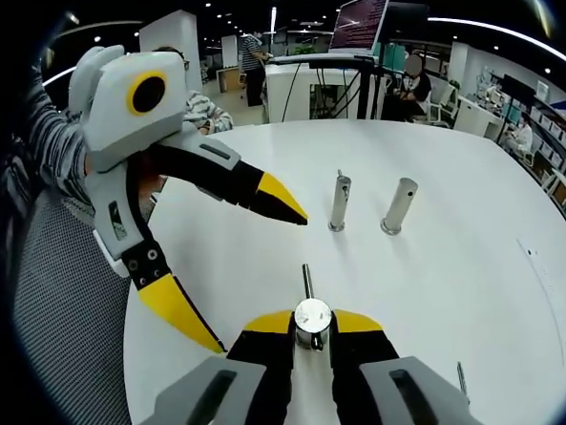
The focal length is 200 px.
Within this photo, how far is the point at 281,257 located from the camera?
0.629 feet

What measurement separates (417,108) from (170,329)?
2.410 meters

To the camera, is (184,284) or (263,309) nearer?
(263,309)

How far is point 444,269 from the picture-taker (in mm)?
158

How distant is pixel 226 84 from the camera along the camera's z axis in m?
4.161

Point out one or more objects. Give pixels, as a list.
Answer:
- cotter pin (308, 276)

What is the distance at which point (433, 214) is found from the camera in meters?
0.214

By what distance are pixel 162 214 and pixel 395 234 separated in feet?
0.993

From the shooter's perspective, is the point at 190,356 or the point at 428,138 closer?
the point at 190,356

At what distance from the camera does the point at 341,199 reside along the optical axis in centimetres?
17.9

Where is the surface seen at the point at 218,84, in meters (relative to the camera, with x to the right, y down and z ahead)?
(-1.803, -3.411, 4.428)

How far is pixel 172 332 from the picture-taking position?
0.139 m

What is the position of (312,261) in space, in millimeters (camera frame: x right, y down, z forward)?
(28, 46, 186)

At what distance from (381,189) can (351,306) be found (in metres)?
0.172

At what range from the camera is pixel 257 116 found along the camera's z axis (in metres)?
2.663

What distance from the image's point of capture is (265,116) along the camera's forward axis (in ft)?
8.739

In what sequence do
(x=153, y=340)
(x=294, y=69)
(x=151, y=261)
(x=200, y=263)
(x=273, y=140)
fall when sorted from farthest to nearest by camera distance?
(x=294, y=69) > (x=273, y=140) > (x=200, y=263) > (x=153, y=340) > (x=151, y=261)

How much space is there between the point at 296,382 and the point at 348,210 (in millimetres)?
188
